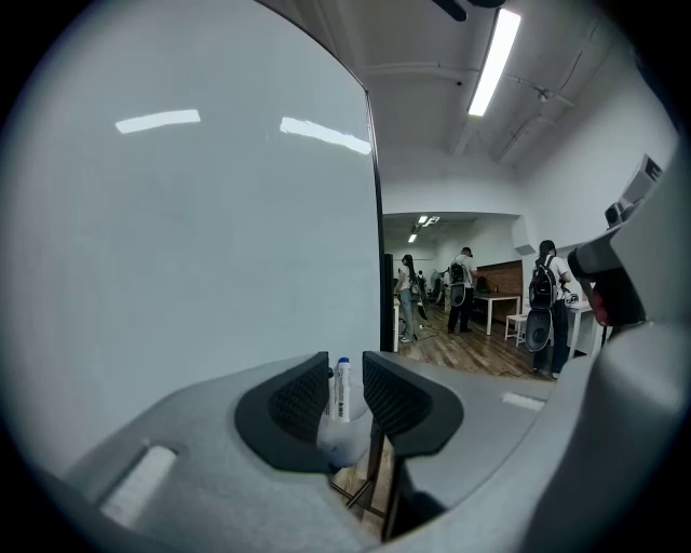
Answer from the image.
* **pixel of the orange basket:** orange basket not found
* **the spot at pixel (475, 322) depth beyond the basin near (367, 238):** no basin visible
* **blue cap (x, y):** (343, 360)
